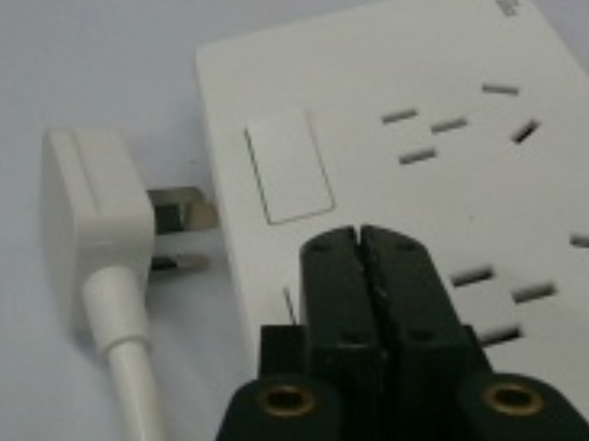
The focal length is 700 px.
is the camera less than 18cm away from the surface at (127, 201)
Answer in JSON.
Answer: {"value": true}
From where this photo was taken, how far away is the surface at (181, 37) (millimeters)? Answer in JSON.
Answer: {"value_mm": 225}
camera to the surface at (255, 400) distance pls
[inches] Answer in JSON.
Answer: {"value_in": 2.7}
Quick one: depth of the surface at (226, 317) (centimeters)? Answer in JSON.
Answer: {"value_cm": 15.7}
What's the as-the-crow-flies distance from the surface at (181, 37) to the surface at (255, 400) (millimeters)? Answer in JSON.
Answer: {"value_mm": 176}
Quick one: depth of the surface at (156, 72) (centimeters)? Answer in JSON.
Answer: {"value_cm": 21.5}
